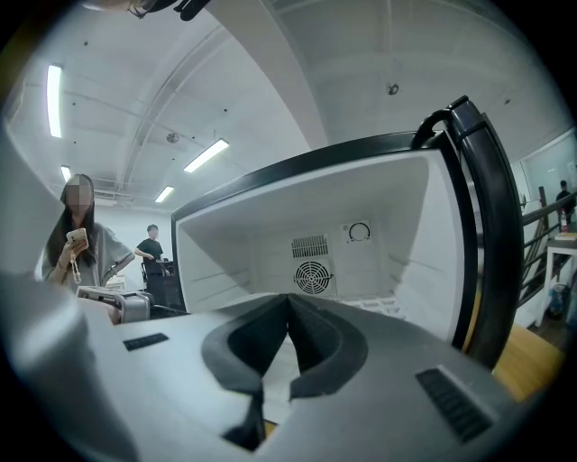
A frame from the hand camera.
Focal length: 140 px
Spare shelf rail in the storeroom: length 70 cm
Give the depth of the dial at (360, 232) relative to the camera. Use mm. Answer in a sentence.
Answer: Seen from the camera, the dial at (360, 232) lies at a depth of 280 mm.
dist the dial at (360, 232) to the spot at pixel (315, 292), in mm? Answer in a sentence.
Answer: The direct distance between the dial at (360, 232) and the spot at pixel (315, 292) works out to 174 mm.
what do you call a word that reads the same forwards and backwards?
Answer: It's called a palindrome.
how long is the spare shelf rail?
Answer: 70 cm
The spot at pixel (318, 195) and the spot at pixel (315, 292): how much farther off is the second one, in mm? Answer in a sentence.
Answer: The spot at pixel (315, 292) is farther from the camera than the spot at pixel (318, 195) by 150 mm.
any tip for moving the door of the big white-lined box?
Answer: Swing it gently by its edge
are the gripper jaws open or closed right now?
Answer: The gripper looks closed or nearly closed, with its dark fingertips together.
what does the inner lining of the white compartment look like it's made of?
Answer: Smooth white plastic
